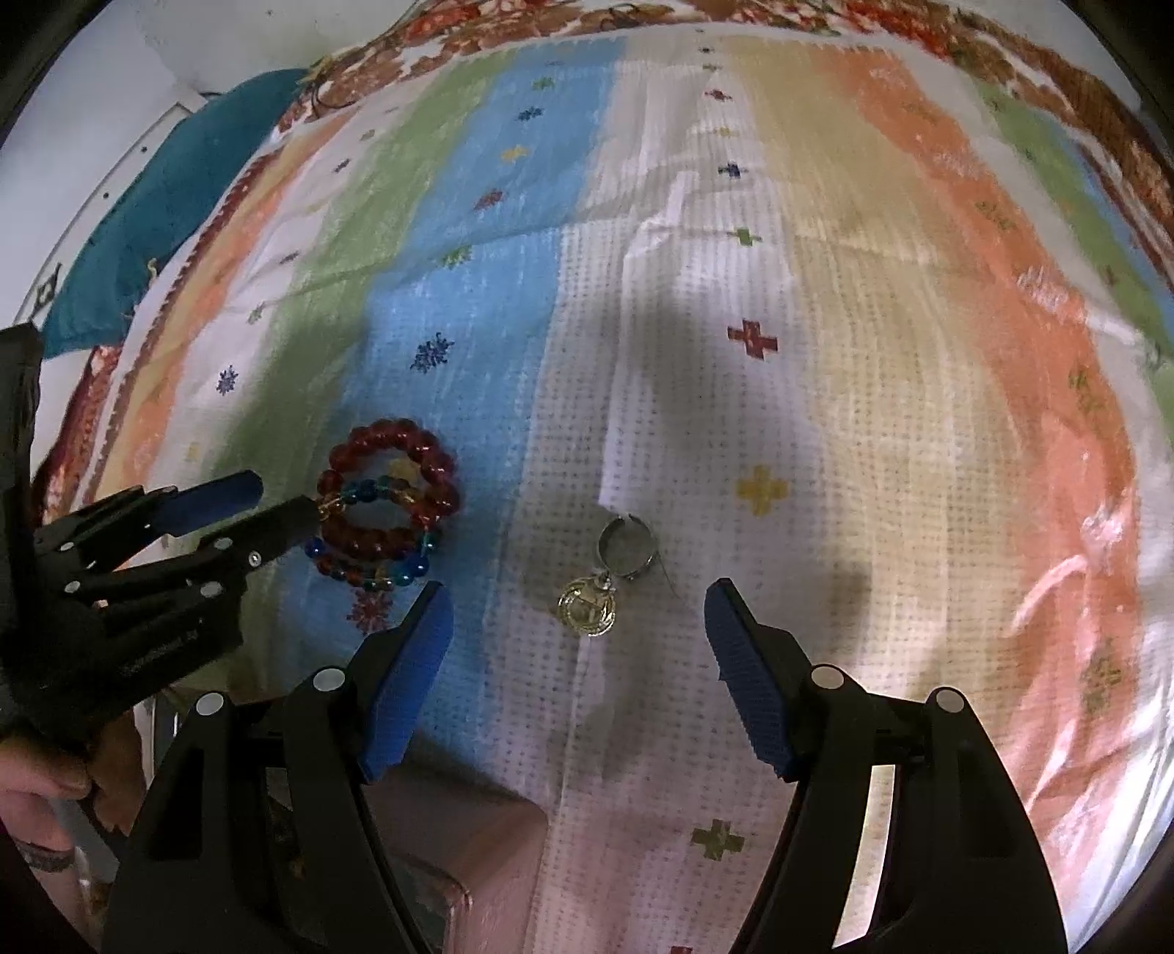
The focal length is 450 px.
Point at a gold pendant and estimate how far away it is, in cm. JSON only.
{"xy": [585, 607], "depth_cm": 14.1}
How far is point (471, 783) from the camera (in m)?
0.133
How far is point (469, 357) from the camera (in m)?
0.187
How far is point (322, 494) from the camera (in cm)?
18.2
